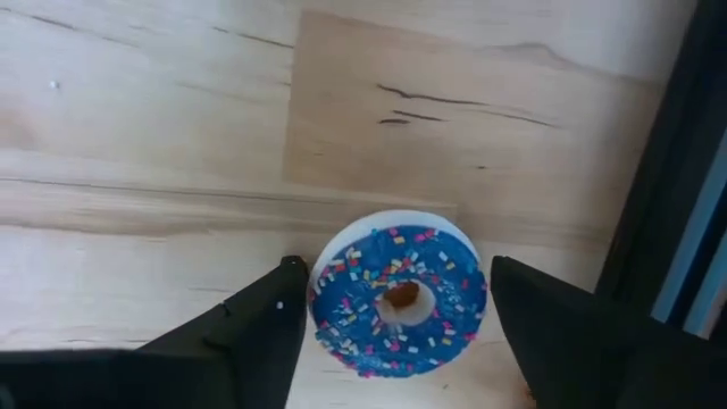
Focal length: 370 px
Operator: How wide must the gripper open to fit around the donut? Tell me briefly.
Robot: The donut measures 4.6cm across.
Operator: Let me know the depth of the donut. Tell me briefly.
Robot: The donut is at a depth of 9.4cm.
